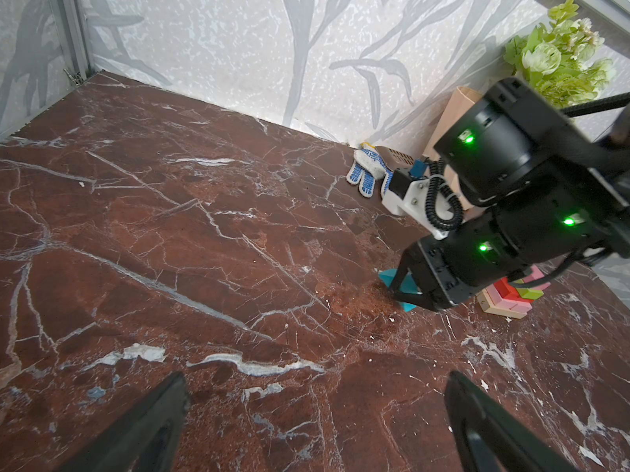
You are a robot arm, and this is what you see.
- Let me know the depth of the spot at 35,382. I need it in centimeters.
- 19.3 cm
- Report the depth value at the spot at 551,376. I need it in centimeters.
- 36.7 cm
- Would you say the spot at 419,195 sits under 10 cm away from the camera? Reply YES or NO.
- NO
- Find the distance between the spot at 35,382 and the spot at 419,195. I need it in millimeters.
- 360 mm
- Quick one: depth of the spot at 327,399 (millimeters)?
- 251 mm
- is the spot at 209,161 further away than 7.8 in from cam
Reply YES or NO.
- YES
